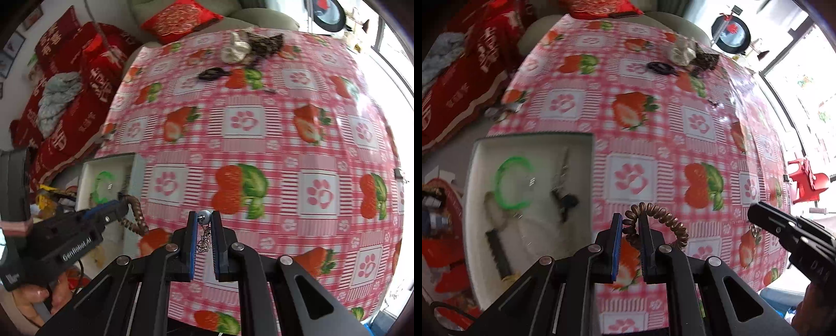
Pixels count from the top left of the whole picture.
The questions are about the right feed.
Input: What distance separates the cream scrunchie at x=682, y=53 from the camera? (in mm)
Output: Around 294 mm.
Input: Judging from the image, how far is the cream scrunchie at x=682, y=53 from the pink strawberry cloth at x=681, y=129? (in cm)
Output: Around 22.8 cm.
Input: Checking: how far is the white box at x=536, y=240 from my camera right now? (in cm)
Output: Around 17.5 cm.
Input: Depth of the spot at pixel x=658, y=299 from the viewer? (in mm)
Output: Around 190 mm.
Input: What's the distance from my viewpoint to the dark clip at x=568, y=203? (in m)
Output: Around 0.187 m.
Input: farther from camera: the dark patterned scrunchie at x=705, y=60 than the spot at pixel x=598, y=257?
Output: Yes.
